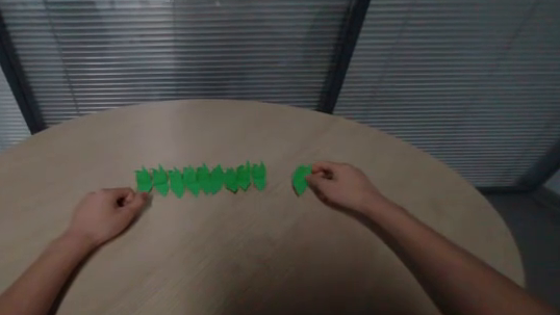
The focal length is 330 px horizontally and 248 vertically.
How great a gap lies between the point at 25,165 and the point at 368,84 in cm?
116.0

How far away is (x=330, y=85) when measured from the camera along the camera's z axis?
1.257 meters

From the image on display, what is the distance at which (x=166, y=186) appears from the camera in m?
0.509

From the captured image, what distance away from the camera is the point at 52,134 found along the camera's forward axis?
61.1 centimetres

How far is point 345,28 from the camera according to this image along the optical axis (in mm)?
1106

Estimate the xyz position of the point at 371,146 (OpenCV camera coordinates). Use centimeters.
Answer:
(17.7, -3.0, 75.5)

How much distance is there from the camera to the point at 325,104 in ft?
4.279

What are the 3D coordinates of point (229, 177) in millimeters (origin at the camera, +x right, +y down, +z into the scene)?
(-87, 45, 550)

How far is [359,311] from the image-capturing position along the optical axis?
1.250 feet

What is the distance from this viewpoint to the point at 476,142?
5.387 feet

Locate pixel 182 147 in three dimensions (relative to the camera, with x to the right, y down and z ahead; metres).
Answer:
(-0.197, -0.028, 0.640)

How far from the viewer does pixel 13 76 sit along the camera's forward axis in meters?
0.886

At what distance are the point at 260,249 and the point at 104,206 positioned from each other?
21.5cm

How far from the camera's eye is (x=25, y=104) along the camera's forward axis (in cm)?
96.7

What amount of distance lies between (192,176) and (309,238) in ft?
0.712

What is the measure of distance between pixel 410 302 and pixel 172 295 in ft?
0.837
